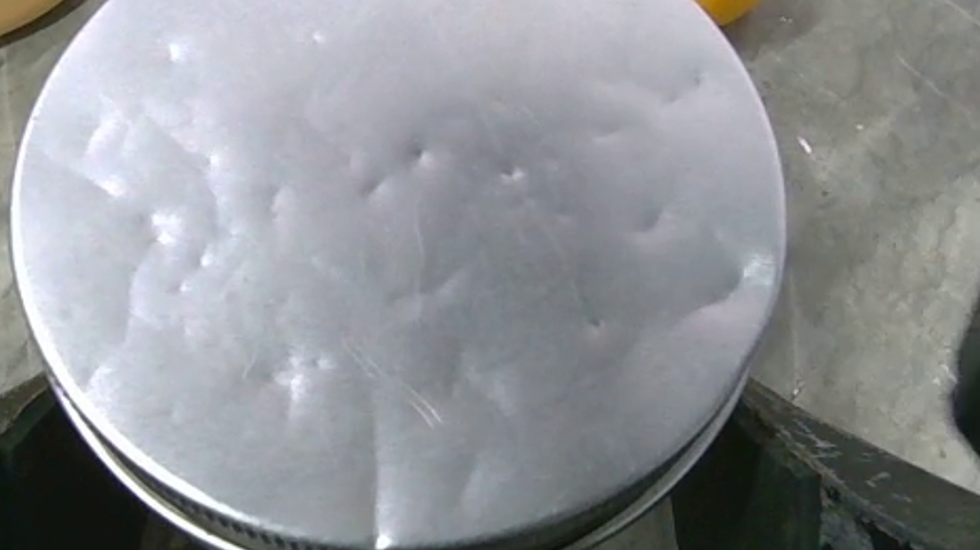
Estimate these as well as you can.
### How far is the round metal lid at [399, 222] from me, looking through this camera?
9.3 centimeters.

